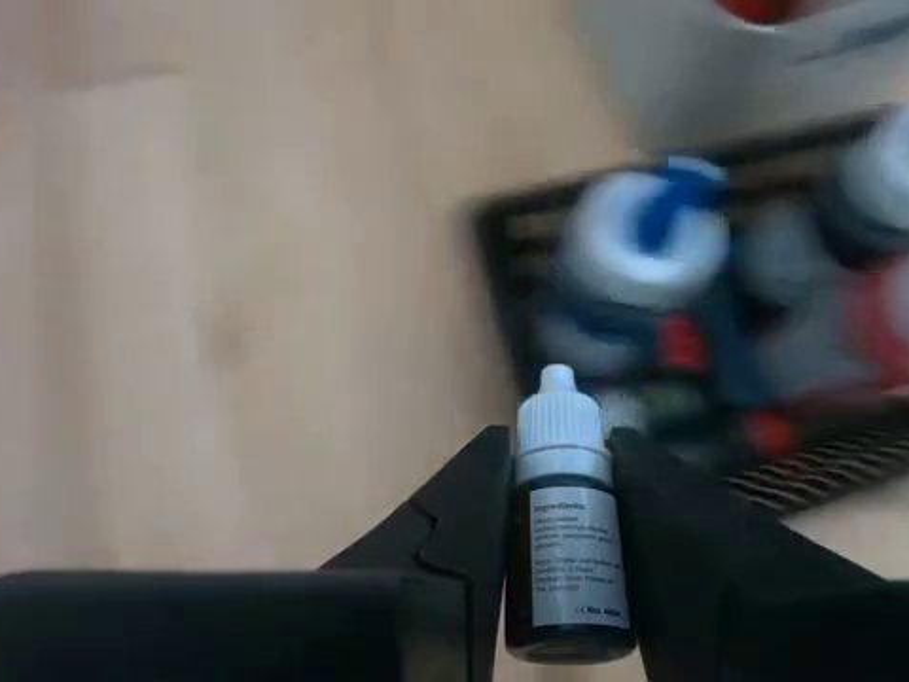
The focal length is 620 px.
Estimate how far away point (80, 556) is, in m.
0.20
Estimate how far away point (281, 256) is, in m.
0.23
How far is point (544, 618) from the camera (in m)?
0.08
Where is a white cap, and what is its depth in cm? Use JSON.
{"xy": [561, 442], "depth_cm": 9.7}
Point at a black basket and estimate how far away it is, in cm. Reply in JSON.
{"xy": [906, 438], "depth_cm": 18.0}
